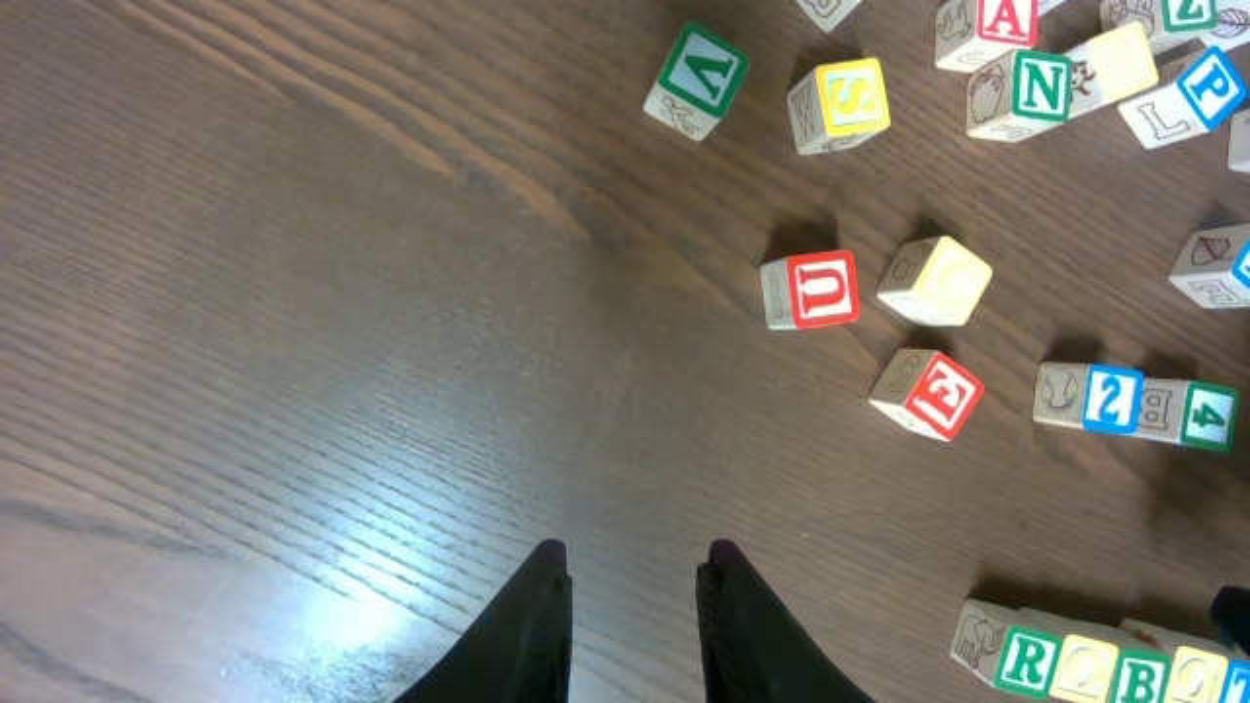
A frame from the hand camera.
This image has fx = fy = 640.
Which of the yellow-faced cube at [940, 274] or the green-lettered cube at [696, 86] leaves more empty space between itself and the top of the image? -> The yellow-faced cube
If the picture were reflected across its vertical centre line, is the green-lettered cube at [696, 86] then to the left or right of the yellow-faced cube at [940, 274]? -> Right
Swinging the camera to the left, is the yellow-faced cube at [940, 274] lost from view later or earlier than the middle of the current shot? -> Earlier
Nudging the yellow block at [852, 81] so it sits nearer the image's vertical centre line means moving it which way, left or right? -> Left
